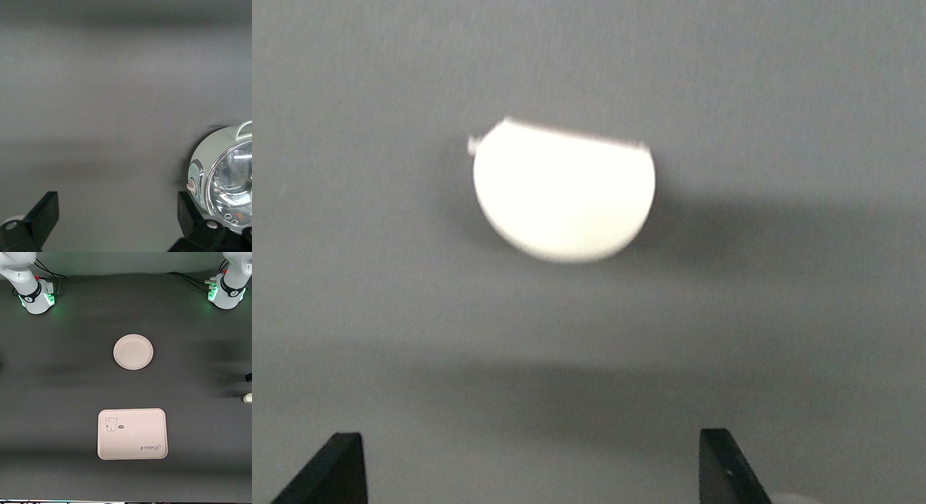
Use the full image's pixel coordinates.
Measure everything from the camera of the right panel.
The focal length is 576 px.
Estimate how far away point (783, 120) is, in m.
0.215
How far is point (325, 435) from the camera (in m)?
0.262
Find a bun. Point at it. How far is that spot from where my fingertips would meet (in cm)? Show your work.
Where the fingertips would meet: at (534, 468), depth ~ 16.4 cm
Bun: at (564, 197), depth ~ 19.9 cm
Forward = object depth - fingertip depth = 19.9 - 16.4 = 3.5 cm
Right of the fingertips ~ 0.8 cm
Down from the fingertips ~ -8.1 cm
Distance = sqrt(forward**2 + right**2 + down**2) = sqrt(3.5**2 + 0.8**2 + (-8.1)**2) = 8.9 cm
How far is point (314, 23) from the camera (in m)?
0.212
